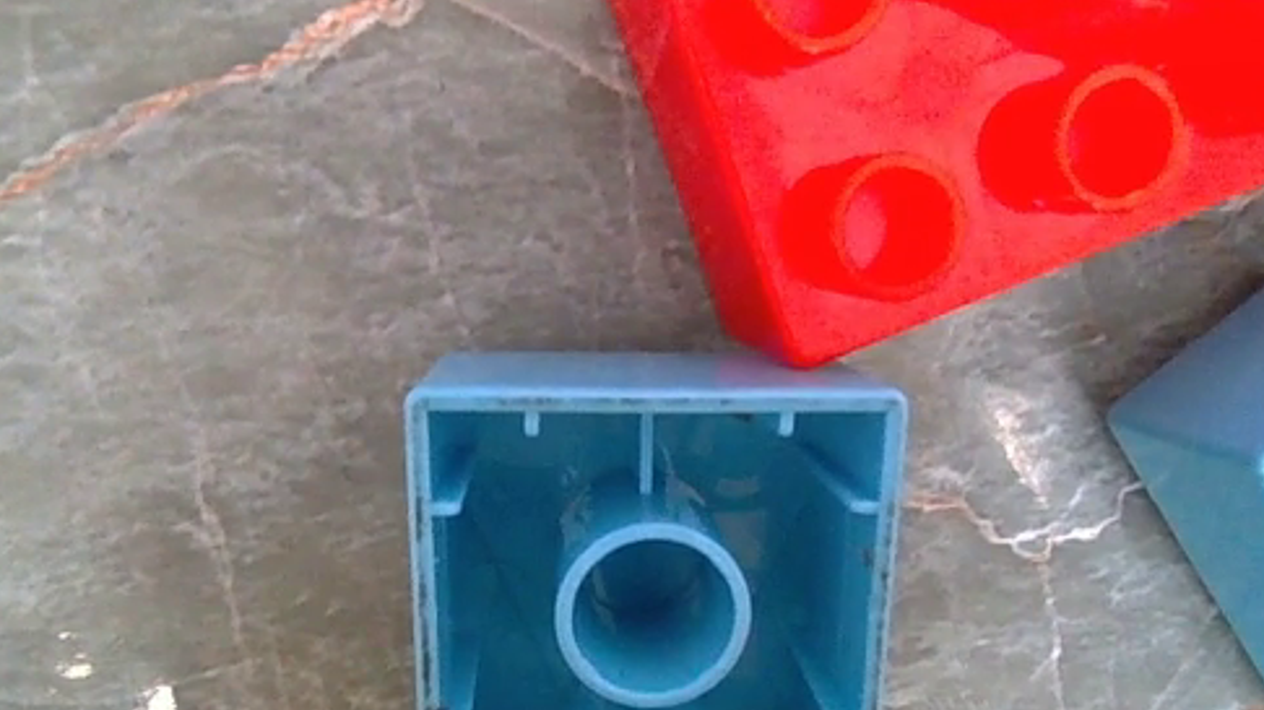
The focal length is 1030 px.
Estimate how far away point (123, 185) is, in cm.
7.9
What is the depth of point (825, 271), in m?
0.069
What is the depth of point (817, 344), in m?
0.071
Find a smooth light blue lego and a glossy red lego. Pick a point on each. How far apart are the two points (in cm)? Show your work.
Smooth light blue lego: pixel (651, 531), depth ≈ 6.8 cm
Glossy red lego: pixel (953, 55), depth ≈ 6.6 cm
Gap across the image ≈ 3.7 cm
Depth gap = 6.8 − 6.6 = 0.2 cm
Total distance = √(gap across the image² + depth gap²) = √(3.7² + 0.2²) = 3.7 cm
